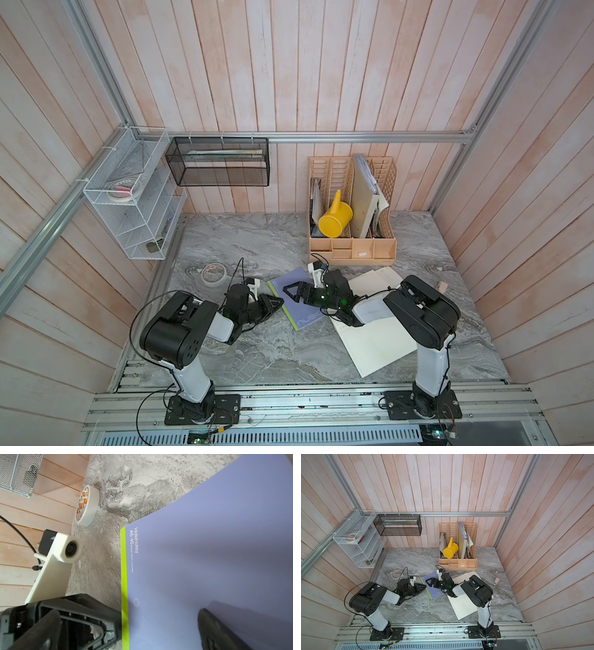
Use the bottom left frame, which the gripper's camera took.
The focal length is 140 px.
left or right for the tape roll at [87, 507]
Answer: left
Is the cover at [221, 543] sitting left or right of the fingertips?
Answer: right
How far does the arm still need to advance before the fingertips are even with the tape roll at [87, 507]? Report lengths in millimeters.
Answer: 241 mm
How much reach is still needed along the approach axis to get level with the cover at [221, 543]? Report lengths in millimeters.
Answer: 23 mm
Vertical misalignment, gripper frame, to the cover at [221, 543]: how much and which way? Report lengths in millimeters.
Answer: 40 mm up
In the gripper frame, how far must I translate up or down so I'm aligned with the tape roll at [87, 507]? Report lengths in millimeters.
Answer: 1 mm up
